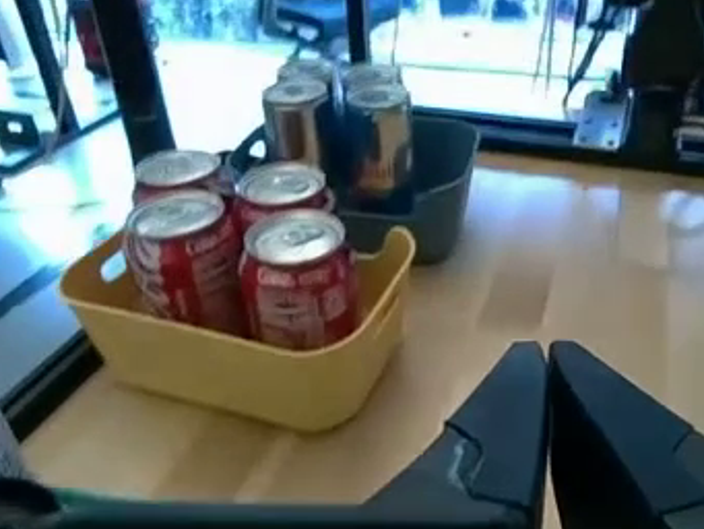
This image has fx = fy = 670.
Comparing the surface at column 100, row 246 and the yellow bin located at column 244, row 350, the more distant object is the surface at column 100, row 246.
In this image, the depth of the surface at column 368, row 17 is roughly 7ft.
From where the picture was taken, the surface at column 50, row 15 is about 11ft away.
The surface at column 436, row 205 has a depth from the camera of 2ft.
The segment joining the surface at column 240, row 251 and the surface at column 368, row 17 has a length of 7ft.
From the lens, the surface at column 228, row 63 is about 11ft away.
